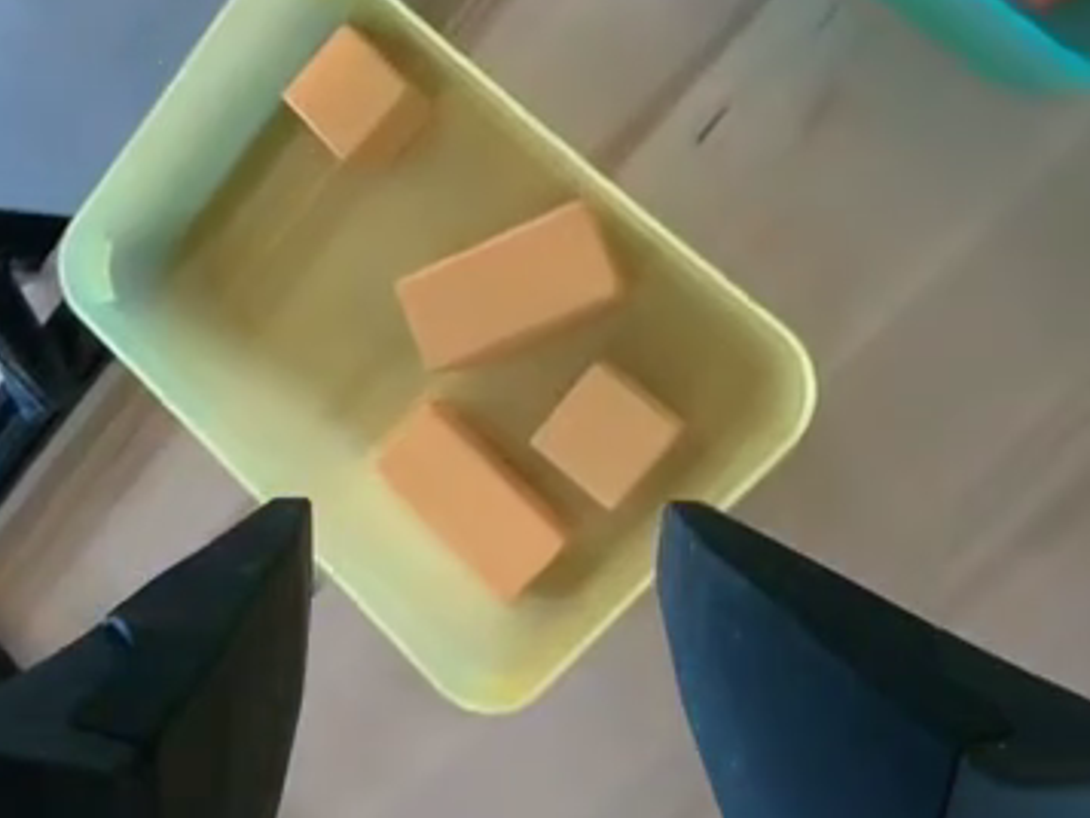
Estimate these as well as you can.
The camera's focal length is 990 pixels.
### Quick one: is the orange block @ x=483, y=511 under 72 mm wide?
yes

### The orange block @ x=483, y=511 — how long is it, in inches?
I make the orange block @ x=483, y=511 about 2.4 in.

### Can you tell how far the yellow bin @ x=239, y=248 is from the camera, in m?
Estimated at 0.341 m.

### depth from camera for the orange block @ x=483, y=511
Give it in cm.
30.0 cm, roughly.

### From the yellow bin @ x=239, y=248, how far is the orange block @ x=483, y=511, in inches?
Estimated: 4.9 in.

